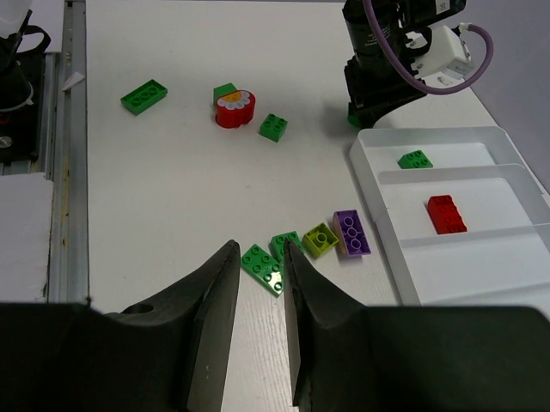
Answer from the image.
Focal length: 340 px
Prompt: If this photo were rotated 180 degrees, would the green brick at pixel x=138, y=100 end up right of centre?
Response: yes

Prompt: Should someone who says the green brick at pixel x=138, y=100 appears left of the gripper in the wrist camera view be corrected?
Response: no

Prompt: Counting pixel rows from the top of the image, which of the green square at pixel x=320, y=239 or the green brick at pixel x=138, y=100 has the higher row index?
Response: the green square

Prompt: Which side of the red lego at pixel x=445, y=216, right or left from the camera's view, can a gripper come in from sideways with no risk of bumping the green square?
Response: right

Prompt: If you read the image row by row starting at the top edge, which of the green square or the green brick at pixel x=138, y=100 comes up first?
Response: the green brick

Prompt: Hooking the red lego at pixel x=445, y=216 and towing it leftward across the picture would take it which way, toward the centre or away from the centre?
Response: toward the centre

